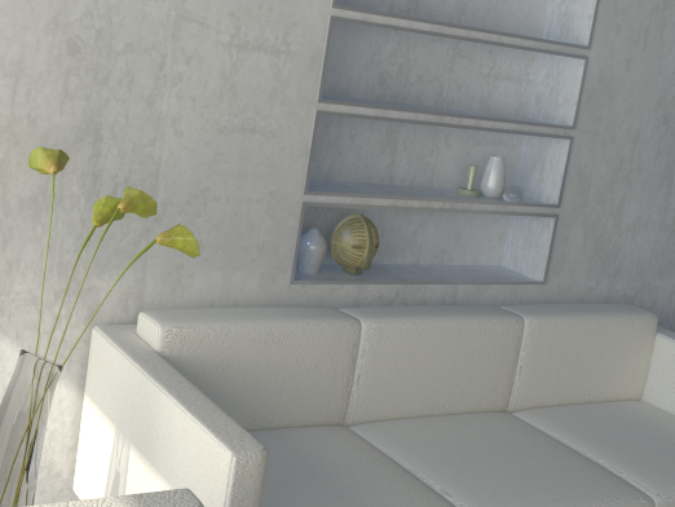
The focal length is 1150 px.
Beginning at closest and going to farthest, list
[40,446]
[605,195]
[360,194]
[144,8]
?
[40,446] → [144,8] → [360,194] → [605,195]

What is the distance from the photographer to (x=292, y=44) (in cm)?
297

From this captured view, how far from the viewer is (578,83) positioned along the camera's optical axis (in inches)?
138

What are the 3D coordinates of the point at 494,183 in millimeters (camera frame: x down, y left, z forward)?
(-219, -489, 3538)

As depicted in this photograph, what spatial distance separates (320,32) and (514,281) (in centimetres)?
106

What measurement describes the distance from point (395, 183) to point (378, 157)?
0.11m

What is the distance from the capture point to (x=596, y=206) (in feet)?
12.1

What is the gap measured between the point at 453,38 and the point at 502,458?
1171 millimetres

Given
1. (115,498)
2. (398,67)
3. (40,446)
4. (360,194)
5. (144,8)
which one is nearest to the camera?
(115,498)

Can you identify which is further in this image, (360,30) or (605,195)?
(605,195)

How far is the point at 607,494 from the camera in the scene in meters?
2.84

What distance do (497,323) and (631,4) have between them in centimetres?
112

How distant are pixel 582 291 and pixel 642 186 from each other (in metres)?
0.41

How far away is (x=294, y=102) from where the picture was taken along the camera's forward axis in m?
3.02

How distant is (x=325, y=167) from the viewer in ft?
11.1

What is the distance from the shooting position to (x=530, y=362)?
338 centimetres

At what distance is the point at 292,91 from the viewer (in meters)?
3.01

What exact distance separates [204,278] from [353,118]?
0.70m

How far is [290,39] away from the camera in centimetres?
296

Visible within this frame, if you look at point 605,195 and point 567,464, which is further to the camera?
point 605,195

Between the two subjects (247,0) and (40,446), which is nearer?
(40,446)

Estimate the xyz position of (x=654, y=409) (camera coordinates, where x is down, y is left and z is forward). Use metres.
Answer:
(0.49, -1.00, 3.57)

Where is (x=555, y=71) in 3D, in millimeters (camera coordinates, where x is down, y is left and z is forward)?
(-580, -695, 3607)
